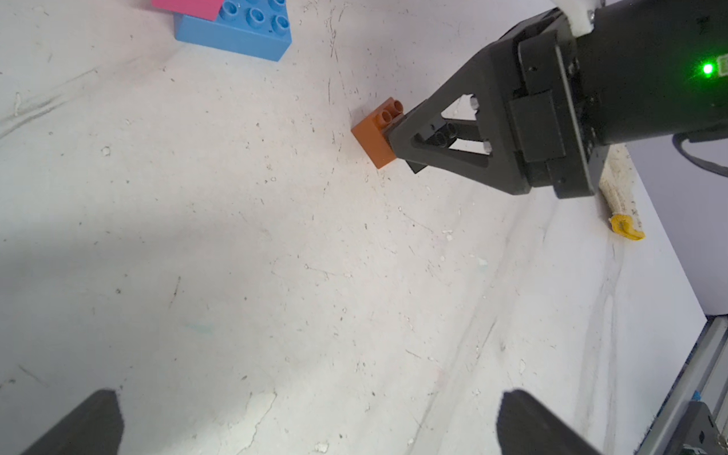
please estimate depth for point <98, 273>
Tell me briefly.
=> Relative to the camera, point <98, 273> sits at a depth of 14.7 centimetres.
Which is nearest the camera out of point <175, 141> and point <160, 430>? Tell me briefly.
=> Measured from the camera, the closer of point <175, 141> and point <160, 430> is point <160, 430>.
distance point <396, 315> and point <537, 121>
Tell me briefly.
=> Measured in 3D, the distance from point <396, 315> to point <537, 121> is 13.0 centimetres.
